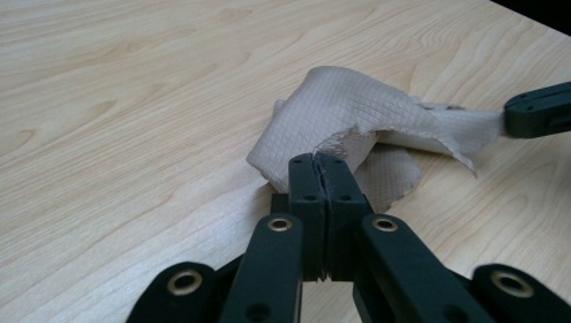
Operator: Next, the distance between the cloth near column 350, row 127 and the point at column 156, row 229.
A. 341 mm B. 198 mm C. 114 mm
Robot: C
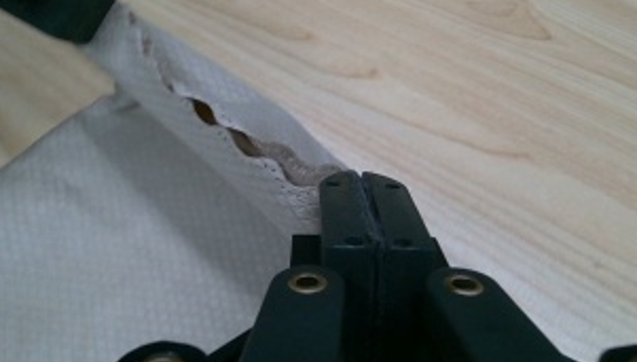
Operator: Next, the distance between the point at column 604, row 202 and the cloth near column 32, row 282.
A. 353 mm B. 1263 mm C. 187 mm D. 668 mm
Robot: C
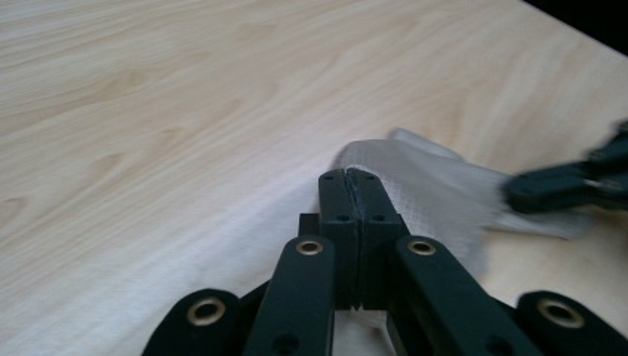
Operator: Next, the distance between the cloth near column 433, row 190 and the point at column 176, row 229.
A. 88 mm B. 52 mm C. 150 mm D. 253 mm
Robot: C
